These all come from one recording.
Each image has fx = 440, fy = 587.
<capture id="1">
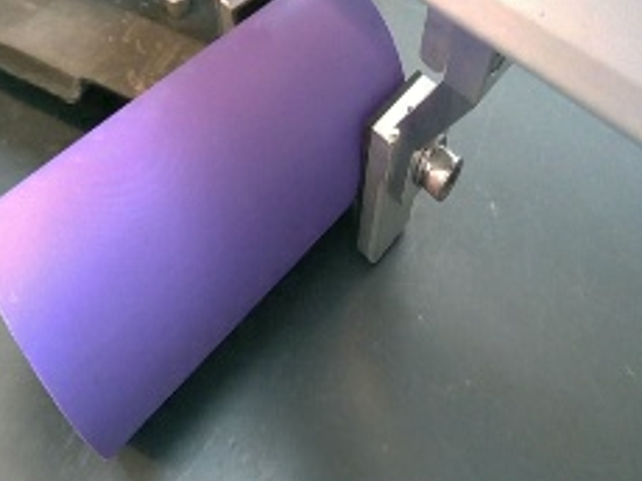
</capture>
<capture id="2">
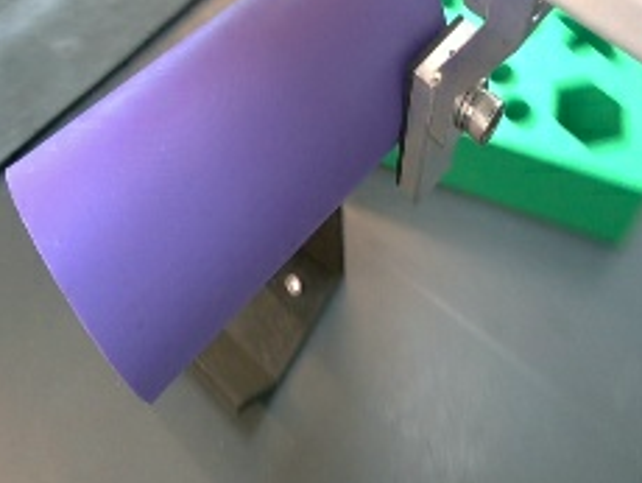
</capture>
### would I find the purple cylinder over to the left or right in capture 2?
left

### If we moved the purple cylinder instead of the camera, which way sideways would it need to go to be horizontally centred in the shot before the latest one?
right

